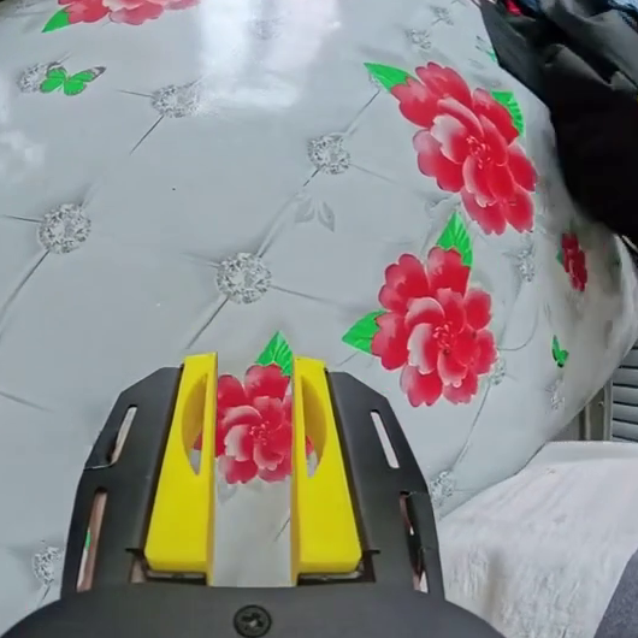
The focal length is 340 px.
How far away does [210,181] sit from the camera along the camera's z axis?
7.02 inches

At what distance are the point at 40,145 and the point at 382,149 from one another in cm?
22.0

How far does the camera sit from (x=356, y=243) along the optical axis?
0.21m

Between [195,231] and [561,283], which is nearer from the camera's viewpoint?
[195,231]

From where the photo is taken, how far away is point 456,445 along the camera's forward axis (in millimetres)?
231

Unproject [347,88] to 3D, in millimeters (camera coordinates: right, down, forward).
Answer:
(26, -169, 221)

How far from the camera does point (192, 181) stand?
174 mm

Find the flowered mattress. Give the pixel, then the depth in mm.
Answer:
(160, 193), 167 mm

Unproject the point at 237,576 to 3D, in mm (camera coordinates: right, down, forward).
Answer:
(-45, 156, 163)

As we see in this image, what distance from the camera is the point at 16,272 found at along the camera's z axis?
0.13m

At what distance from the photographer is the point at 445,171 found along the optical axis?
0.25 meters

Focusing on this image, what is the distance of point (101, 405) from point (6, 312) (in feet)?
0.25

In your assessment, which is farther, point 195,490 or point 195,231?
point 195,231

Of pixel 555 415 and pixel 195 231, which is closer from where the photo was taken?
pixel 195 231

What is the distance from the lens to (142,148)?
0.17m

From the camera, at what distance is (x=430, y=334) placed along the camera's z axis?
0.23 m

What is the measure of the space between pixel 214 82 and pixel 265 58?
45 mm

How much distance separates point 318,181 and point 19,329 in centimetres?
19.2
